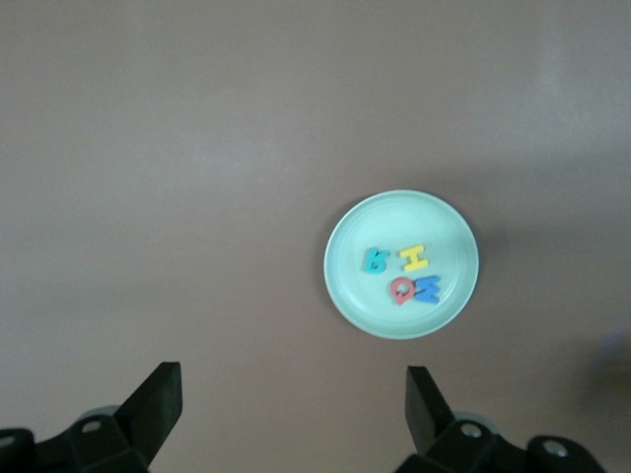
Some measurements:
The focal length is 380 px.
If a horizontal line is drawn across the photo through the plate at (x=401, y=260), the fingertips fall below it.
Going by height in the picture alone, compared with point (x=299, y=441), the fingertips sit higher.
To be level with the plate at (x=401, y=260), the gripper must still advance 0.36 m.
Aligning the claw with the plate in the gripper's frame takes 0.12 m to the right and 0.00 m up.
